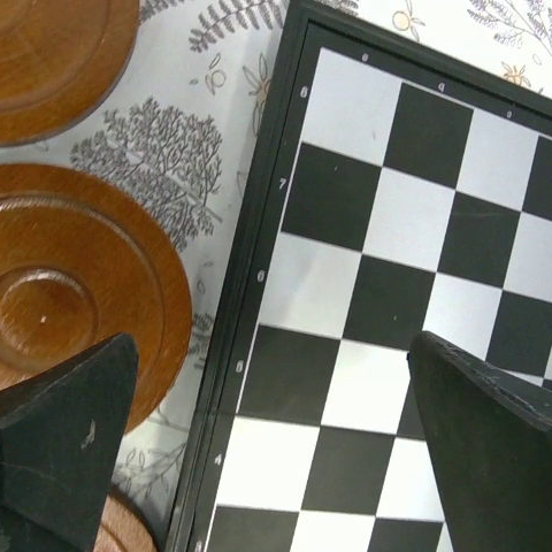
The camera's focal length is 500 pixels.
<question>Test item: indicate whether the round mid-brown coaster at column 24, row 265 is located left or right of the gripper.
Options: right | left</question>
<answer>left</answer>
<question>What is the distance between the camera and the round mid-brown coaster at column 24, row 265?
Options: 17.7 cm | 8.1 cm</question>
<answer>17.7 cm</answer>
